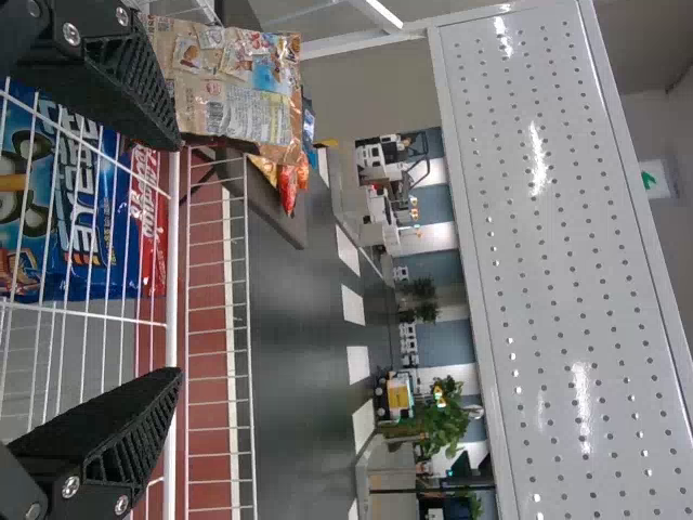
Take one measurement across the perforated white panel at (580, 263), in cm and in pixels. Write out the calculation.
True size ≈ 19.2 cm
Endpoints: (466, 280), (662, 251)
Size in the image = √((662 − 466)² + (280 − 251)²) = 198 px
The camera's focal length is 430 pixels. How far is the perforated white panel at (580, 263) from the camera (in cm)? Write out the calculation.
Distance from the camera = focal length × true size ÷ size in the image = 430 × 19.2 ÷ 198 = 41.7 cm
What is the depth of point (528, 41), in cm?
49.2
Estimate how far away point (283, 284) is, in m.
3.984
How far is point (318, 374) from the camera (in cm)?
462.1
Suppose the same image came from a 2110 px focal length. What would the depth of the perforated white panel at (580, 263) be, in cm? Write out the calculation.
Distance from the camera = focal length × true size ÷ size in the image = 2110 × 19.2 ÷ 198 = 204.6 cm
